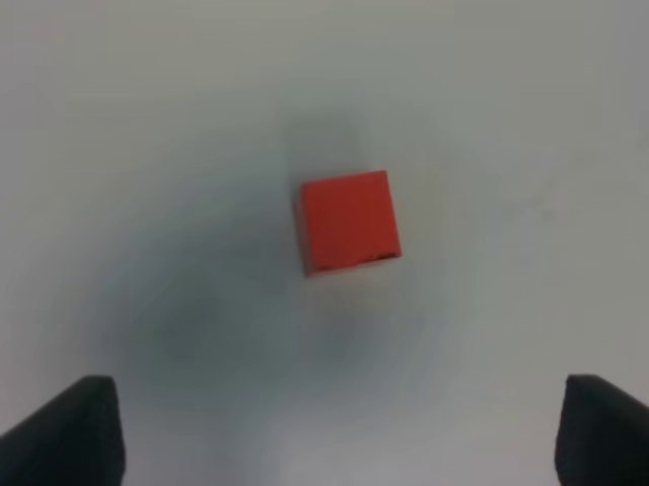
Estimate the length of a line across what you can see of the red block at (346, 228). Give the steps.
Real size ≈ 4.3 cm
Edge pixels: (337, 178), (353, 266)
Size in the image = sqrt((353 - 337)^2 + (266 - 178)^2) = 89 px
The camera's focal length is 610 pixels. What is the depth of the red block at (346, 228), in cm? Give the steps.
Depth = focal length * real size / size in the image = 610 * 4.3 / 89 = 29.5 cm
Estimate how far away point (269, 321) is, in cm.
31.9
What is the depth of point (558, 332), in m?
0.332
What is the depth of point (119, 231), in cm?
31.9
